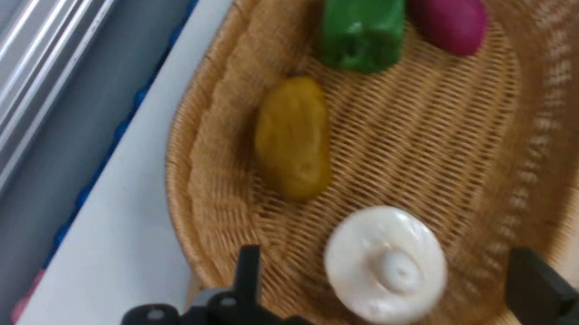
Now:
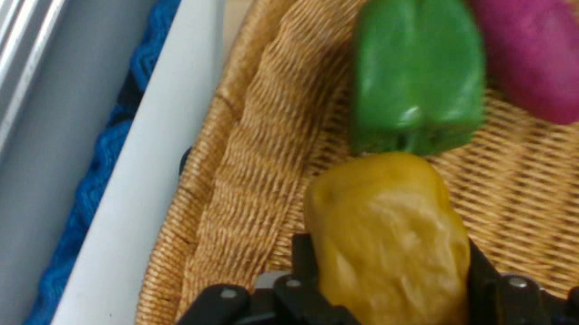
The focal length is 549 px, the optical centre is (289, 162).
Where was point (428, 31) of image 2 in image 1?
out of view
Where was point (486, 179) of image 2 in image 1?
[414, 92]
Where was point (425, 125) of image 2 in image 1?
[365, 33]
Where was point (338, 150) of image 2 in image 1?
[315, 68]
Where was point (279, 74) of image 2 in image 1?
[277, 9]
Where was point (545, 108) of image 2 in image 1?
[451, 41]
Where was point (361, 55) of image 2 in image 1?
out of view
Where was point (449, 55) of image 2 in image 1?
out of view
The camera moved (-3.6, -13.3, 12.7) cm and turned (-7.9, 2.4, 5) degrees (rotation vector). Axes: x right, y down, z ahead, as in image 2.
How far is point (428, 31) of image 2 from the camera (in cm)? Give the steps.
In image 1: out of view, so can't triangulate
Estimated depth: about 26.7 cm
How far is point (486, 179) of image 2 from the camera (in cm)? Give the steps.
In image 1: (414, 92)
Lens distortion: small
Corrected for the turn = (414, 92) rotated by (7.9, -2.4, -5) degrees = (383, 4)
Shift in y = 4 - 179 = -175 px
Pixels from centre = 4 - 162 = -158 px
Depth = (focal length * move down - pixels from centre * move ahead) / shift = (549 * (-13.3) - (-158) * 12.7) / (-175) = (-7301.7 - (-2006.6)) / (-175) = -5295.1 / (-175) = 30.3 cm
